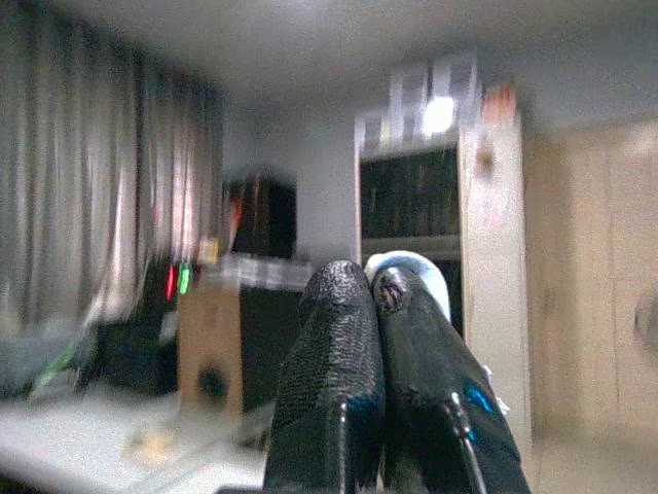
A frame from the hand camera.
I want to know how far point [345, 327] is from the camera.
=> Around 6.9 centimetres
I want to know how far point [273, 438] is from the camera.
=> Around 6.1 centimetres
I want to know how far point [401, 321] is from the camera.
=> Around 7.4 centimetres
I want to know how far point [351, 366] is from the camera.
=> Around 6.2 centimetres
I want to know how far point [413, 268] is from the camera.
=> Around 9.5 centimetres
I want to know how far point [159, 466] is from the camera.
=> Around 82.3 centimetres
